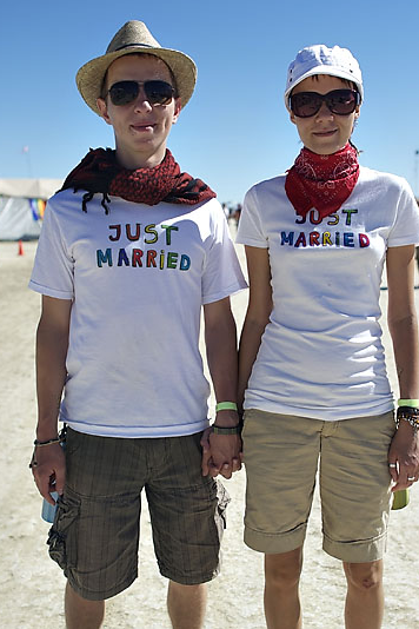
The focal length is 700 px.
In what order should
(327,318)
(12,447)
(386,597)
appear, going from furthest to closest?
(12,447) > (386,597) > (327,318)

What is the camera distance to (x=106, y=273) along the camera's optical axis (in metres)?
2.25

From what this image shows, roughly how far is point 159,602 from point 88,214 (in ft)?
6.13

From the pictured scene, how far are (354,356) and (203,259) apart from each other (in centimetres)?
59

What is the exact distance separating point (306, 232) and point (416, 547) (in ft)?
7.02

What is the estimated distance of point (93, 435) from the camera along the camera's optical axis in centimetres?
229

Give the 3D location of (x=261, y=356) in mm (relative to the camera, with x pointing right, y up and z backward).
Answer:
(175, -139, -2331)

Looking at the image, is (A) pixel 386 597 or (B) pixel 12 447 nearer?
(A) pixel 386 597

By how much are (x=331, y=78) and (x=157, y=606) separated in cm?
233

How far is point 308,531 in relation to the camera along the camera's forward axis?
3837 mm

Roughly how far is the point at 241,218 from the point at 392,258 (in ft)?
1.66

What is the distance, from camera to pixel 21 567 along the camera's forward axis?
3.48 m

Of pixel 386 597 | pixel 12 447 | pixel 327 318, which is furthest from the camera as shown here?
pixel 12 447

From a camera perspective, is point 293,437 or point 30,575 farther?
point 30,575

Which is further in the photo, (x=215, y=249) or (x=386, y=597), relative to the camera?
(x=386, y=597)

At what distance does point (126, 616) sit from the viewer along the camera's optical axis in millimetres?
3057

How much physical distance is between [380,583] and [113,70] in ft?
6.37

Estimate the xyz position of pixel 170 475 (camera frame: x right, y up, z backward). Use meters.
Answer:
(-0.13, -0.53, -2.30)

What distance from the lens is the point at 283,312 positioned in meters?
2.29

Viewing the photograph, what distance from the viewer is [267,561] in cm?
229

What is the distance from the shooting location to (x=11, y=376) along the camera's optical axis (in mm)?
7390

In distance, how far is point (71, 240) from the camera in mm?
2285

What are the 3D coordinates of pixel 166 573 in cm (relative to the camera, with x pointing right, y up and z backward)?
(-15, -89, -240)
